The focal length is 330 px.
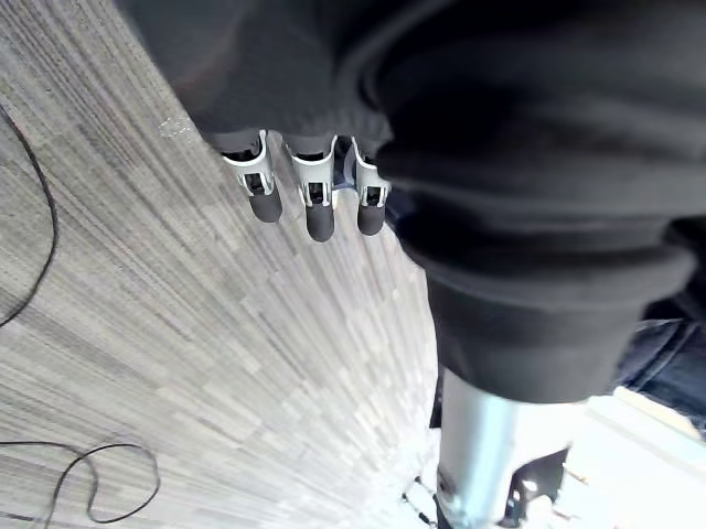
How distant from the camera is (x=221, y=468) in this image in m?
1.039

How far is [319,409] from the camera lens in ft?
4.229

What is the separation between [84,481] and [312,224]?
958 millimetres

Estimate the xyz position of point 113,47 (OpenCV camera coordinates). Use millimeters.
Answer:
(-366, -336, 483)

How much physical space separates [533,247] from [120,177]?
2.230 ft

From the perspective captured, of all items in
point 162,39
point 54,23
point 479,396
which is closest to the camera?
point 162,39

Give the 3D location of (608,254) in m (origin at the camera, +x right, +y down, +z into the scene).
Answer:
(0.047, -0.004, 0.063)

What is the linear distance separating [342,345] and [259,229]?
1.928ft

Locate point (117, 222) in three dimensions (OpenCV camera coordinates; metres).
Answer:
(-0.428, -0.095, 0.583)

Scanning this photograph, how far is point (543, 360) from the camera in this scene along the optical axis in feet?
0.268

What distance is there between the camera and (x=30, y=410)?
0.608 meters

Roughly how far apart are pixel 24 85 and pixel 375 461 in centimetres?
208.8

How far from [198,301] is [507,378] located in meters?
0.781

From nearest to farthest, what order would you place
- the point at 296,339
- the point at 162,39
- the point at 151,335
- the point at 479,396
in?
the point at 162,39
the point at 479,396
the point at 151,335
the point at 296,339

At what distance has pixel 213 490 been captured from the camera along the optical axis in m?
1.056

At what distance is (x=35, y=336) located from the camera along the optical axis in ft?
1.861

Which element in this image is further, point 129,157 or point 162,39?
point 129,157

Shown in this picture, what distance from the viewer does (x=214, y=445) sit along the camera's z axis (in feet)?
3.206

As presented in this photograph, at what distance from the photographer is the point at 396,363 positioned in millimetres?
1593

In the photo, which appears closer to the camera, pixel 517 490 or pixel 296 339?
pixel 517 490

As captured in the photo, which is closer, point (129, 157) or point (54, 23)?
point (54, 23)

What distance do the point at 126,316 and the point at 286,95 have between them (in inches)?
29.75

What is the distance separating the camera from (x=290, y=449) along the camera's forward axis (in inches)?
49.91
